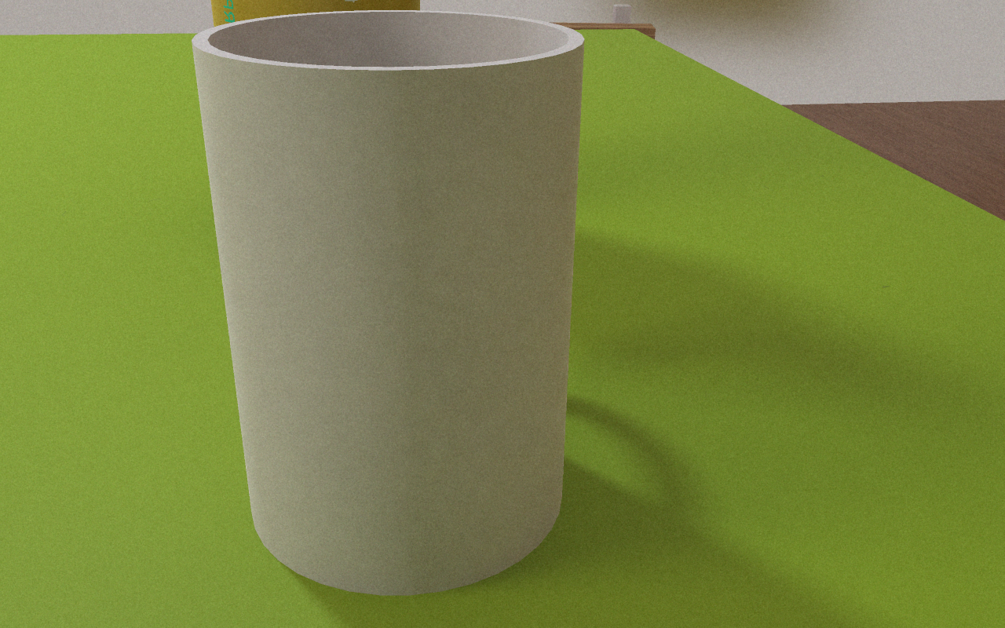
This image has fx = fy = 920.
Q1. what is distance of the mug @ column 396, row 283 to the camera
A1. 17.0 cm.

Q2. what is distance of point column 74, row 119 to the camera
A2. 59.0 cm.

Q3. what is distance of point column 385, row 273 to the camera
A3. 16.9 cm.

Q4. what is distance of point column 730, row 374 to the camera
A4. 29.4 cm.

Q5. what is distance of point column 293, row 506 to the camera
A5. 19.9 cm.

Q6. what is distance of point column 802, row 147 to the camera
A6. 55.0 cm.

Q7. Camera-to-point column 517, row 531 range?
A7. 20.8 cm.

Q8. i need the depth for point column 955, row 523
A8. 22.7 cm.

